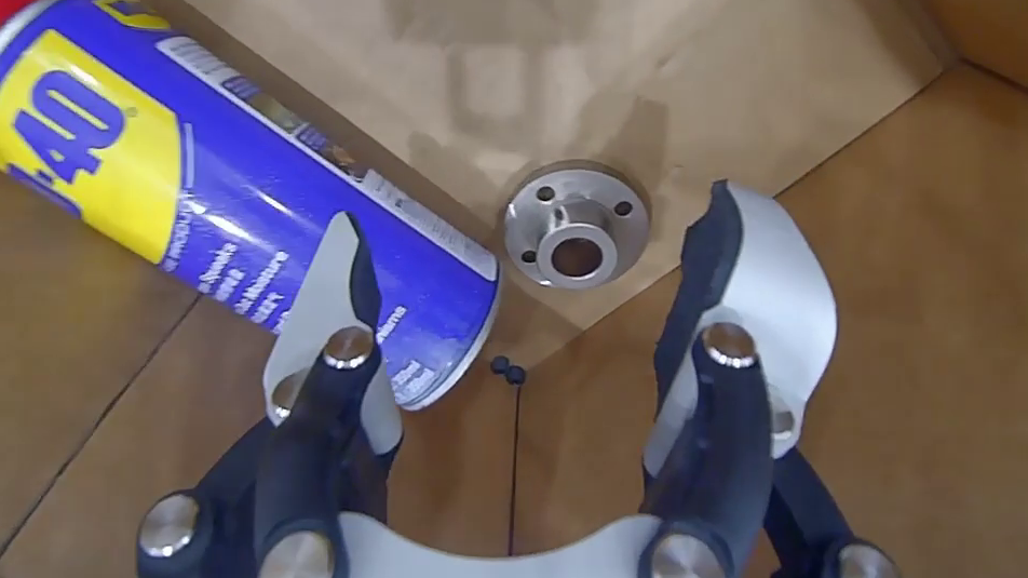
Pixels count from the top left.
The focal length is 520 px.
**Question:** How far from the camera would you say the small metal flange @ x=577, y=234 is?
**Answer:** 19 cm

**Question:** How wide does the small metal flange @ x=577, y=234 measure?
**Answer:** 6 cm

